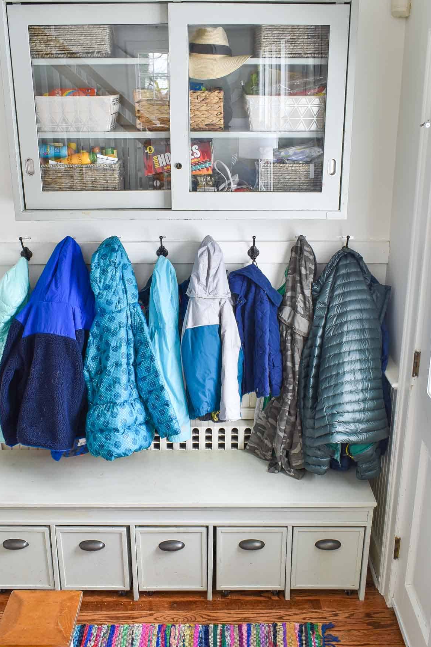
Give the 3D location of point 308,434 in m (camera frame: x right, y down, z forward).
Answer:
(0.36, 0.43, 2.60)

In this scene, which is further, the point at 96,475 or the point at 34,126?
the point at 96,475

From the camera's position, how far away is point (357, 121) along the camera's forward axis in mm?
2505

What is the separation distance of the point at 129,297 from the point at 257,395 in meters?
0.63

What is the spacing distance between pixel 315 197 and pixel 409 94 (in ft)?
1.63

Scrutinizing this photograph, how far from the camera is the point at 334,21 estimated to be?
213cm

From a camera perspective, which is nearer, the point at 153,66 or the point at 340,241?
the point at 153,66

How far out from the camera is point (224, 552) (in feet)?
8.49

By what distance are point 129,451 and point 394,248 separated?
125 cm

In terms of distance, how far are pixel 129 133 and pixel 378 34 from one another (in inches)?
38.2

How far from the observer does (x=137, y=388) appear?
2503mm

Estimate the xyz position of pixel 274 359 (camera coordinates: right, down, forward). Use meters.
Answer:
(0.23, 0.14, 2.59)

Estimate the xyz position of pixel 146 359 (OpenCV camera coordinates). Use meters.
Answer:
(-0.25, 0.13, 2.47)

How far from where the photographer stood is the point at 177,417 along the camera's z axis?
2.56 meters

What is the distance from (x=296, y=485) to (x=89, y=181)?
138 centimetres

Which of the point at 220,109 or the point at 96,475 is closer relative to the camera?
the point at 220,109

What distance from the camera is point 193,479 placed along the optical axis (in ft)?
8.67

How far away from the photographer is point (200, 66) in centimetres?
220

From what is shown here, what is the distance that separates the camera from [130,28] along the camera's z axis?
7.18ft

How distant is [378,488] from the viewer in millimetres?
2770

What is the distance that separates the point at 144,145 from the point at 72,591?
158 cm
